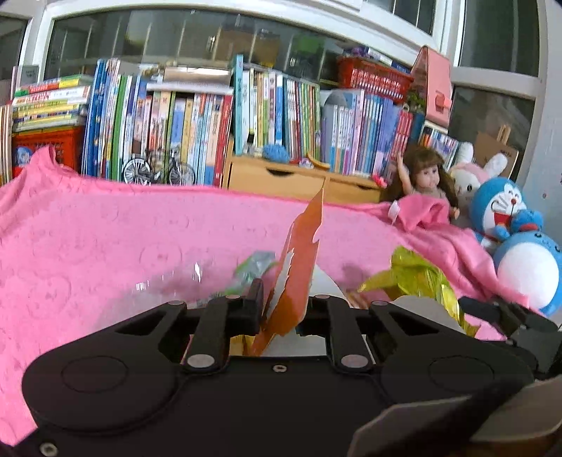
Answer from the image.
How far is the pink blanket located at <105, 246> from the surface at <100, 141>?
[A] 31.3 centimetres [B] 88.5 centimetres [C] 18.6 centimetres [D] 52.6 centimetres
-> [A]
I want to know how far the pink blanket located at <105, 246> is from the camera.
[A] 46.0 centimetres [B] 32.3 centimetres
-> [B]
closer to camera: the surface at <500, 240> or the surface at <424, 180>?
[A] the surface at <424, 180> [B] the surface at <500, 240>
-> [B]
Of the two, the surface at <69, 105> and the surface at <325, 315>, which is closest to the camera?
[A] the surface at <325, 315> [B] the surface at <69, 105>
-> [A]
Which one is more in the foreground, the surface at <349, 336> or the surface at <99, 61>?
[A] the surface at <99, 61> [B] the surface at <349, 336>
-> [B]
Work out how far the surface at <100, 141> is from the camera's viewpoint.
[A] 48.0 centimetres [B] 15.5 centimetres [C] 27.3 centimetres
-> [A]
